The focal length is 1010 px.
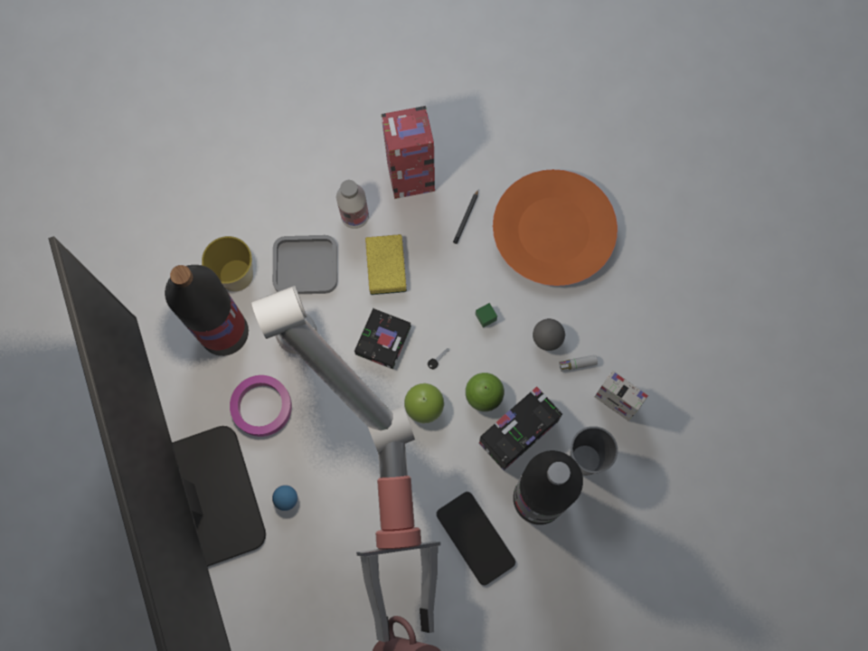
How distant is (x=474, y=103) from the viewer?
191.3cm

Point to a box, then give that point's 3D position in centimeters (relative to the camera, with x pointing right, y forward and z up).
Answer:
(620, 396), at (30.7, 165.6, -11.7)

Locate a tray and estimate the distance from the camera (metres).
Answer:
[305, 264], 1.822 metres

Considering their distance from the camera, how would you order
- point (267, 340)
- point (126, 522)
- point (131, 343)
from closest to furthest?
point (126, 522) → point (131, 343) → point (267, 340)

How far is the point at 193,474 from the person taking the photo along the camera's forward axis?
1710 millimetres

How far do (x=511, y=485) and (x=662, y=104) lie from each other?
2.550ft

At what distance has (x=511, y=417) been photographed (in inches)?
65.71

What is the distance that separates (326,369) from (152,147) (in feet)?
2.334

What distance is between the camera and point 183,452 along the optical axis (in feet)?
5.646

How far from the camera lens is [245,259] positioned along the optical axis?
180.6 centimetres

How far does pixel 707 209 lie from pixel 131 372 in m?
1.053

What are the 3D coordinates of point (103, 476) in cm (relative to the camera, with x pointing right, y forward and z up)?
(-56.4, 172.1, -25.7)

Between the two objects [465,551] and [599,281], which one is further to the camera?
[599,281]

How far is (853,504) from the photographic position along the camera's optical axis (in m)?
1.695

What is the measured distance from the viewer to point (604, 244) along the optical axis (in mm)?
1813

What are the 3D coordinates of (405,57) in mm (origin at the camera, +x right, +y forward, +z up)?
(-55, 1942, 516)

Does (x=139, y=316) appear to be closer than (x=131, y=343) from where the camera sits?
No

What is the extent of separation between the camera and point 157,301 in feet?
5.931

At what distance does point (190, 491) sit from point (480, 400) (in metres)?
0.501
